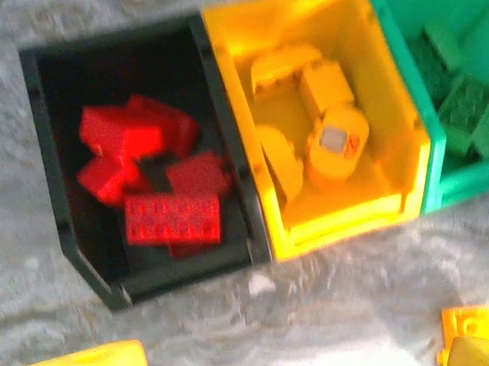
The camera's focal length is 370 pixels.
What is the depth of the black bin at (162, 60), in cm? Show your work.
Actual size ≈ 17.7 cm
Edges: (114, 32), (175, 285)
Size in pixels = sqrt((175 - 114)^2 + (285 - 32)^2) = 260 px
Distance = focal length * actual size / size in pixels = 370 * 17.7 / 260 = 25.2 cm
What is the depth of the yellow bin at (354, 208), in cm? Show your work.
Actual size ≈ 11.9 cm
Edges: (241, 134), (404, 86)
Size in pixels = sqrt((404 - 241)^2 + (134 - 86)^2) = 170 px
Distance = focal length * actual size / size in pixels = 370 * 11.9 / 170 = 25.9 cm
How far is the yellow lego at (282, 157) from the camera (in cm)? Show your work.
Actual size ≈ 5.8 cm
Edges: (269, 126), (298, 194)
Size in pixels = sqrt((298 - 269)^2 + (194 - 126)^2) = 74 px
Distance = focal length * actual size / size in pixels = 370 * 5.8 / 74 = 29.0 cm
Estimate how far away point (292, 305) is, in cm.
29.8
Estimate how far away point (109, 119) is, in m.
0.23
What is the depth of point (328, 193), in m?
0.31
